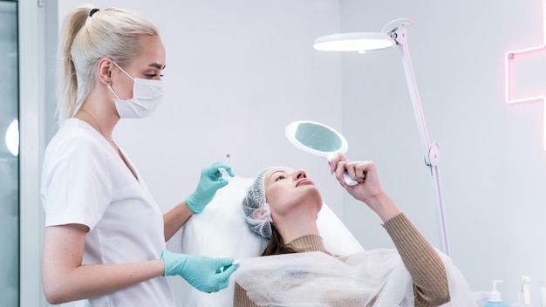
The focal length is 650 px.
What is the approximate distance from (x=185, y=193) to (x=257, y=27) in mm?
685

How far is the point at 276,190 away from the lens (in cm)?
183

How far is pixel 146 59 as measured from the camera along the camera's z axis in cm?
133

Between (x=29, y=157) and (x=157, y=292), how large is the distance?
3.40 feet

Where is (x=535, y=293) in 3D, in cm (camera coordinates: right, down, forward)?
(71, 38, 176)

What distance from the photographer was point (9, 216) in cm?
217

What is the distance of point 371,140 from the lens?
2.45m

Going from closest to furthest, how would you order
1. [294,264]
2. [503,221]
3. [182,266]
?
[182,266]
[294,264]
[503,221]

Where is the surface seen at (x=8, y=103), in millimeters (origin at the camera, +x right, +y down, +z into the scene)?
(-889, -168, 2188)

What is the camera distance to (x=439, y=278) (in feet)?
4.54

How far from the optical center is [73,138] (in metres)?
1.24

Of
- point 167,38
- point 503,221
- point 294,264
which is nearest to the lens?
point 294,264

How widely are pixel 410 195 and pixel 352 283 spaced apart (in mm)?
797

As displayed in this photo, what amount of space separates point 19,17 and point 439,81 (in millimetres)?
1407

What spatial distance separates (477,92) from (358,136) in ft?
2.09

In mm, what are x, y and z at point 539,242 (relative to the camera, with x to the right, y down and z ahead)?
(719, 241, 1758)

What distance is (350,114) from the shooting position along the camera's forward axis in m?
2.57

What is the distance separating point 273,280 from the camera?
5.00 feet

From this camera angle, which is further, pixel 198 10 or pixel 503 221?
pixel 198 10

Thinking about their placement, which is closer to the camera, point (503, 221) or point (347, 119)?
point (503, 221)

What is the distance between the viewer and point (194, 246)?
68.8 inches

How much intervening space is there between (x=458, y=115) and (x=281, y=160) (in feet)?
2.39

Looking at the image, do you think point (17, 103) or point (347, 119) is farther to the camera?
point (347, 119)
